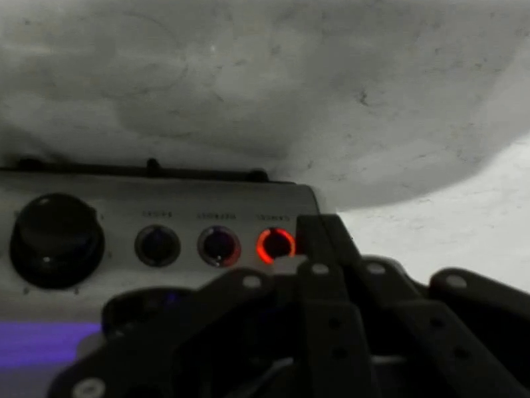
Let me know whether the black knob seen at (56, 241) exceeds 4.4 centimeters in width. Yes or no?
No.
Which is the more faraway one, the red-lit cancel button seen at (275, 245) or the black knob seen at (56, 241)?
The red-lit cancel button.
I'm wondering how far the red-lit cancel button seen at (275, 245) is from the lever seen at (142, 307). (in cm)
Around 6.0 centimeters.
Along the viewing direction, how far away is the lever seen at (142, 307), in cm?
Around 15.6 centimeters.
